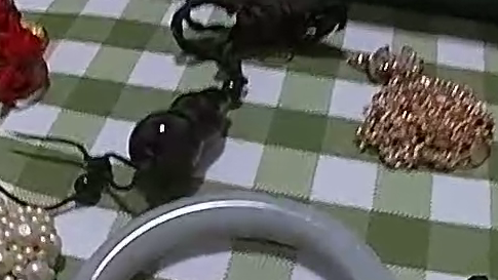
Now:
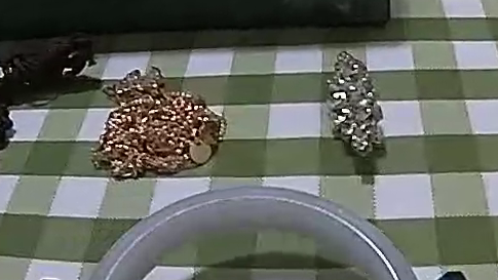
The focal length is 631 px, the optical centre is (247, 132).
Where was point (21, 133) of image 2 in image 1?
[255, 95]
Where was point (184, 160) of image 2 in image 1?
[463, 158]
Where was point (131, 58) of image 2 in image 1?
[374, 31]
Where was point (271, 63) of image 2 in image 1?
out of view
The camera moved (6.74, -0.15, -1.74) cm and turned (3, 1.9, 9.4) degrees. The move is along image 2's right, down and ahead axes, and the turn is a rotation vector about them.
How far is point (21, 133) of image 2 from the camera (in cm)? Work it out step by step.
Match in image 1: (255, 95)
Lens distortion: too large to triangulate
Depth by eye ≈ 19.2 cm
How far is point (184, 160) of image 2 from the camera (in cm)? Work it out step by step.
Match in image 1: (463, 158)
Lens distortion: too large to triangulate
Depth by eye ≈ 17.3 cm
